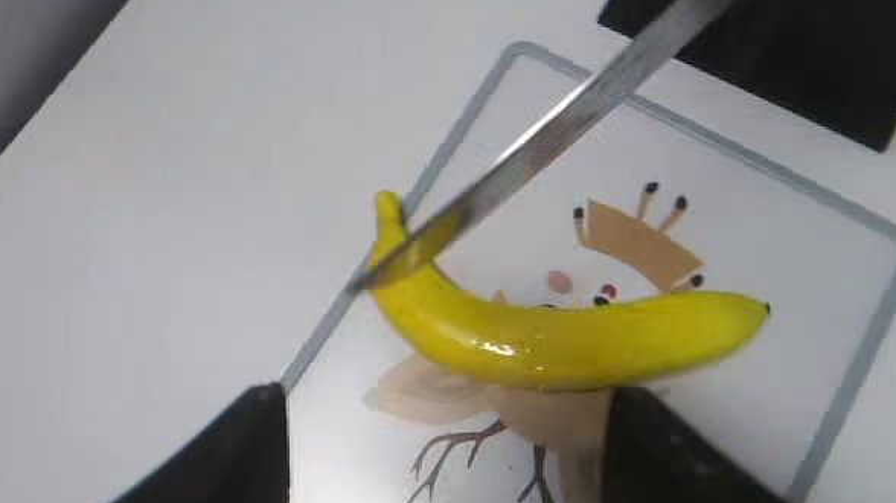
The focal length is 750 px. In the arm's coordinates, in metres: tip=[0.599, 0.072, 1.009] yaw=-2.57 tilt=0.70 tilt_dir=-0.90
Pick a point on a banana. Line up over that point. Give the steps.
Banana: pixel (550, 349)
Going straight down, the gripper lands at: (478, 484)
Offset right in the image: about 0.031 m
Offset up in the image: about 0.052 m
Image right, in the arm's axes = (cos(yaw), sin(yaw)) = (cos(-2.57), sin(-2.57)) = (-0.841, -0.541)
Image up, in the arm's axes = (-sin(yaw), cos(yaw)) = (0.541, -0.841)
Move = offset right * image right + offset up * image up = 0.031 * (-0.841, -0.541) + 0.052 * (0.541, -0.841) = (0.002, -0.061) m
Goal = tip + move = (0.599, 0.072) + (0.002, -0.061) = (0.601, 0.011) m
Length of the move = sqrt(0.002^2 + (-0.061)^2) = 0.061 m
Lined up already (within 0.02 m)? 0.061 >= 0.02, so no
